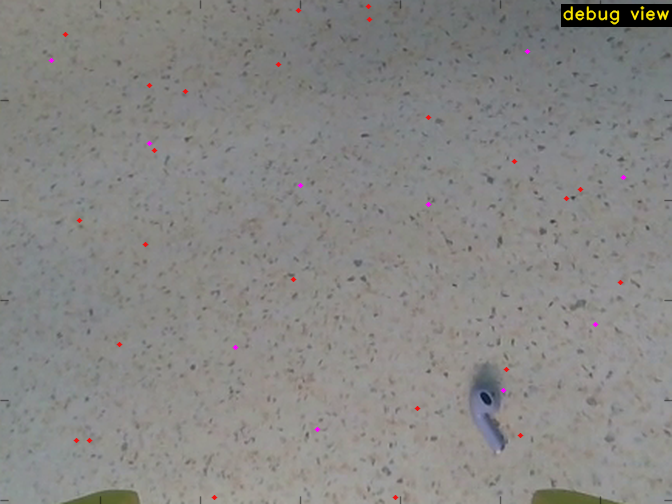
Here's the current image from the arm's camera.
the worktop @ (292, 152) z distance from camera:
34.4 cm.
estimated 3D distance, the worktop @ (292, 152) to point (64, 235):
16.1 cm.
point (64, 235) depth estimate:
38.3 cm.
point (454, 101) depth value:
32.0 cm.
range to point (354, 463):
29.6 cm.
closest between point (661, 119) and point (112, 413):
Point (661, 119).
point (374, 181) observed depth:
32.5 cm.
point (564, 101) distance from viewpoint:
30.2 cm.
